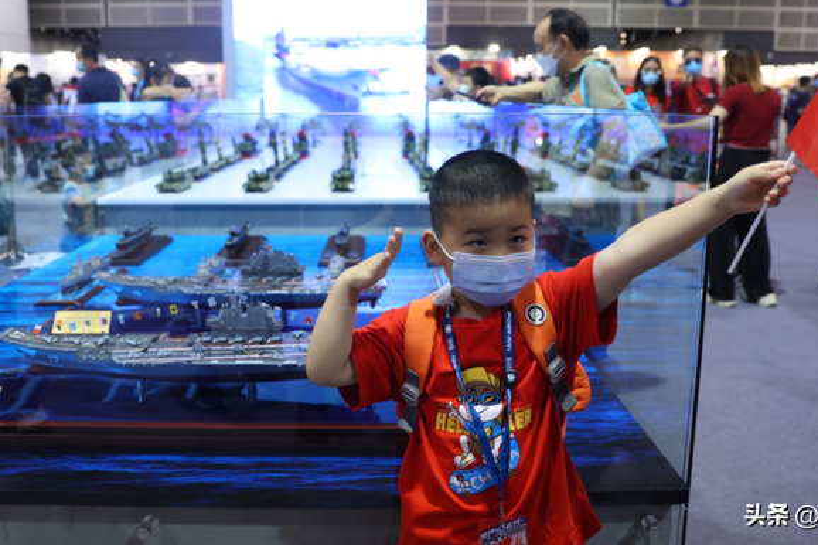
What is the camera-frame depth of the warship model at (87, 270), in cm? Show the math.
Opposite edges: (61, 290), (106, 257)
Physical size across the view ≈ 22.2 cm
Size in pixels = √((106 - 61)² + (290 - 257)²) = 56 px
Focal length ≈ 710 px
Depth = focal length · physical size / size in pixels = 710 · 22.2 / 56 = 281.5 cm
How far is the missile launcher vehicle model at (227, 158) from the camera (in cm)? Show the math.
Opposite edges: (213, 132), (213, 171)
Physical size across the view ≈ 18.2 cm
Size in pixels = 171 - 132 = 39 px
Depth = focal length · physical size / size in pixels = 710 · 18.2 / 39 = 331.3 cm
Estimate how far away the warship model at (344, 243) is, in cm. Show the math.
Opposite edges: (320, 255), (363, 255)
Physical size across the view ≈ 17.0 cm
Size in pixels = 363 - 320 = 43 px
Depth = focal length · physical size / size in pixels = 710 · 17.0 / 43 = 280.7 cm
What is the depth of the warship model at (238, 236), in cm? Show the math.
Opposite edges: (245, 222), (230, 250)
Physical size across the view ≈ 13.5 cm
Size in pixels = √((245 - 230)² + (250 - 222)²) = 32 px
Depth = focal length · physical size / size in pixels = 710 · 13.5 / 32 = 299.5 cm
